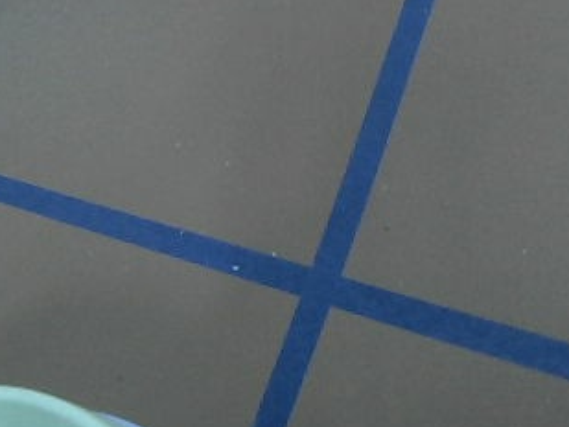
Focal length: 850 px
between the spot at <111, 61> and the spot at <523, 357> which is further from camera
Return JSON. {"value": "spot at <111, 61>"}
between the spot at <365, 256> and the spot at <81, 113> which is further from camera
Return JSON. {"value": "spot at <81, 113>"}
How far from the camera would you say the spot at <269, 96> is? [centimeters] Return JSON. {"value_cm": 30}
Using depth, how far is the spot at <94, 172> from the spot at <523, 357>? [centimeters] Return JSON. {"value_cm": 16}
So how far is the spot at <111, 61> from the spot at <81, 113>? [centimeters] Return JSON. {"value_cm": 2}
Calculate the distance from the spot at <365, 256> to the spot at <116, 196>. [centimeters] Return JSON. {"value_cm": 9}
Given 71 centimeters, is the spot at <94, 172> nearer the camera than that? Return JSON. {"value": true}
